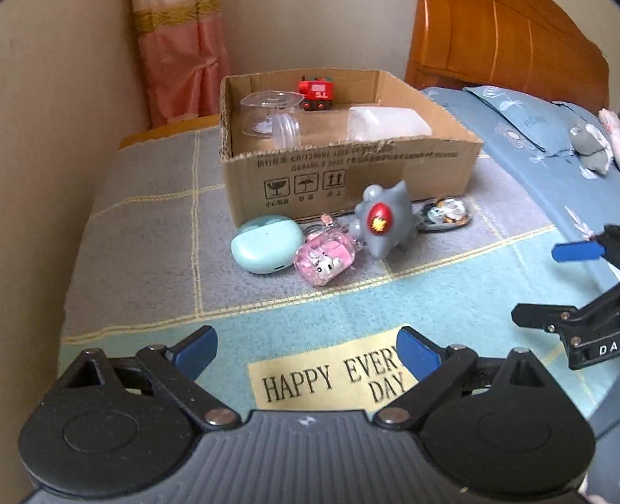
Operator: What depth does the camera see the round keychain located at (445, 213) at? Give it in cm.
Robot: ~27.2 cm.
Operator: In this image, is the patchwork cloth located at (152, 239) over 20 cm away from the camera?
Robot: Yes.
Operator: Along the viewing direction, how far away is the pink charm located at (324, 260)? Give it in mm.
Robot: ~211 mm.
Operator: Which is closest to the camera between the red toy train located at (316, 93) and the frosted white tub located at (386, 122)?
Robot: The frosted white tub.
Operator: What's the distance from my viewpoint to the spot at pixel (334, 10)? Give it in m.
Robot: ~0.786 m.
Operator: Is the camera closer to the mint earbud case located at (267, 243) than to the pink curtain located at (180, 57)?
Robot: Yes.
